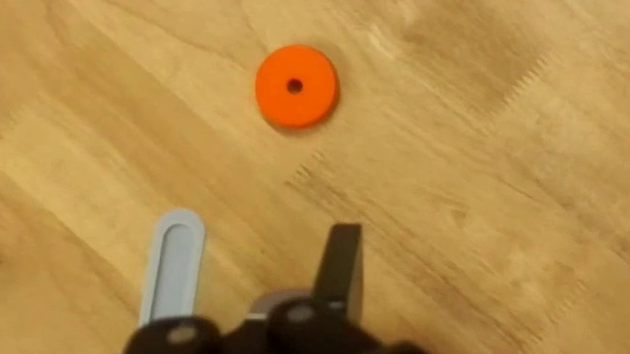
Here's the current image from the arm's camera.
Question: Estimate, in the real 3D scene, the distance from the point at 627,234 to the point at 561,112. Measure in cm. Reply in plain English.
Answer: Best guess: 6 centimeters.

Question: The point at 261,158 — depth in cm? Reply in plain English.
Answer: It's 31 centimeters away.

Question: camera to the point at 627,234 distance pls
Measure in cm. Reply in plain English.
Answer: The depth is 29 centimeters.

